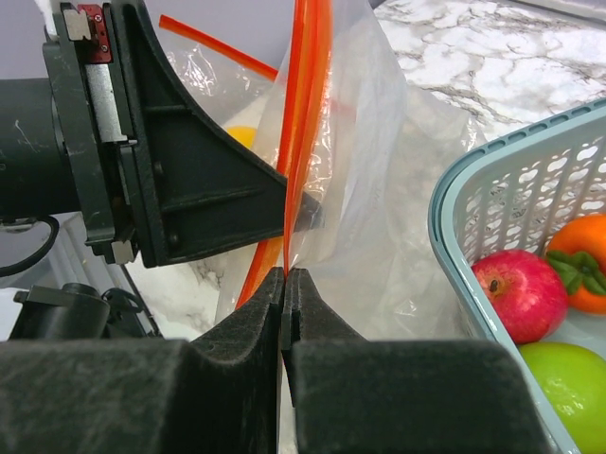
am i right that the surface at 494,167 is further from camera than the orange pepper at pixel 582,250 no
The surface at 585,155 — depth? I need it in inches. about 10.3 inches
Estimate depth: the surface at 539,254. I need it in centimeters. about 35.3 centimeters
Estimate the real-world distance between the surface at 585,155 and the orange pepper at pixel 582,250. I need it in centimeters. about 8.2 centimeters
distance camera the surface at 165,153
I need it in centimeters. about 15.1 centimeters
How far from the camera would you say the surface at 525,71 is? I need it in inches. about 19.8 inches
